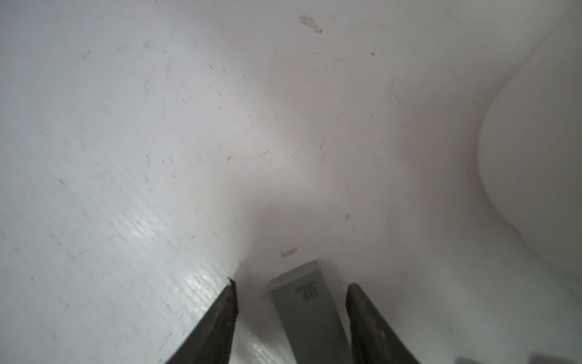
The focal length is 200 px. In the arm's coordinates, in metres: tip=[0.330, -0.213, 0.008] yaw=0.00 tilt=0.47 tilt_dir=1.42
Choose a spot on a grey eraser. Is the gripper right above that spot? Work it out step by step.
Grey eraser: pixel (307, 302)
Spot straight below the gripper: (289, 293)
Gap right in the picture ≈ 0.007 m
Gap up in the picture ≈ 0.002 m
Picture right, in the arm's axes = (cos(yaw), sin(yaw)) = (cos(0.00), sin(0.00)) = (1.000, 0.000)
Picture up, in the arm's axes = (-sin(yaw), cos(yaw)) = (0.000, 1.000)
Move = gap right · picture right + gap up · picture up = 0.007 · (1.000, 0.000) + 0.002 · (0.000, 1.000) = (0.007, 0.002) m
Goal = tip + move = (0.330, -0.213) + (0.007, 0.002) = (0.337, -0.211) m
Distance to move = √(0.007² + 0.002²) = 0.007 m
Lined up (within 0.02 m)? 0.007 < 0.02, so yes
